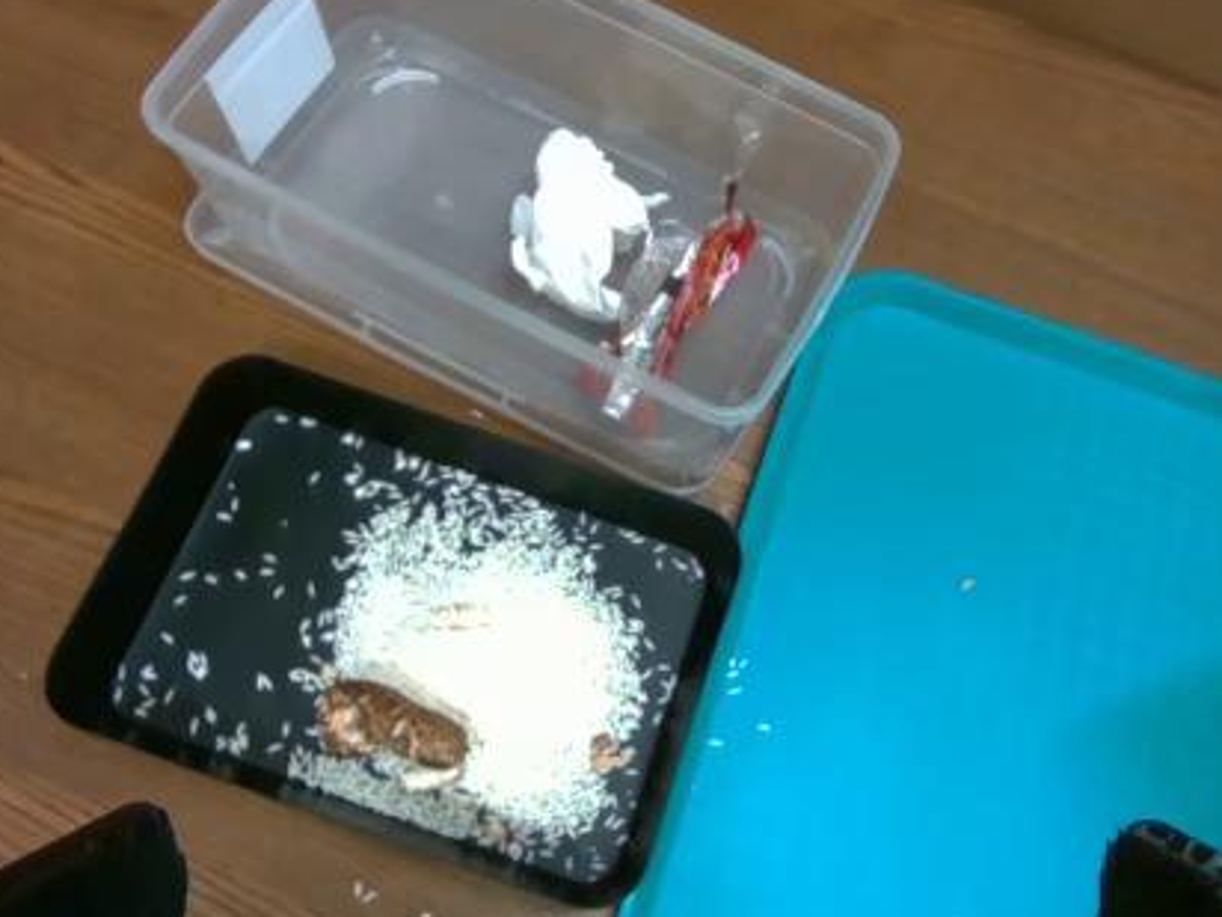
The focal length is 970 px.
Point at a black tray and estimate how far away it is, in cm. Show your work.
Location: (271, 422)
Edges: (125, 528), (686, 723)
Apparent size = √((686 − 125)² + (723 − 528)²) = 594 px
Real size ≈ 27.8 cm
Distance from the camera = focal length × real size / apparent size = 970 × 27.8 / 594 = 45.4 cm
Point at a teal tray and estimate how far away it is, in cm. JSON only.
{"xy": [1021, 666], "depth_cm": 47.9}
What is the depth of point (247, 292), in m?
0.505
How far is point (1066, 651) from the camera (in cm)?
48.3
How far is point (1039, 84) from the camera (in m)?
0.604
